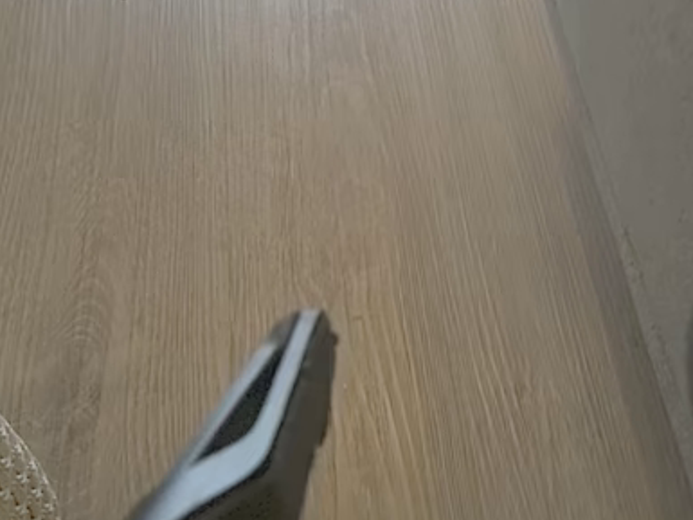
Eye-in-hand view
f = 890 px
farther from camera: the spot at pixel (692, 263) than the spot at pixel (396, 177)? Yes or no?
No.
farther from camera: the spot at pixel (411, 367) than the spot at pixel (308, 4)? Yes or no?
No.
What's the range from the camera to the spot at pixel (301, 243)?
49.8 centimeters.
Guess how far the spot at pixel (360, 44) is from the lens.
57.0 centimeters.
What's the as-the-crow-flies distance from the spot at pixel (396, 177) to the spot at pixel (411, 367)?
11.8 centimeters.
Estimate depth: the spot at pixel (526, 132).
51.3 centimeters.
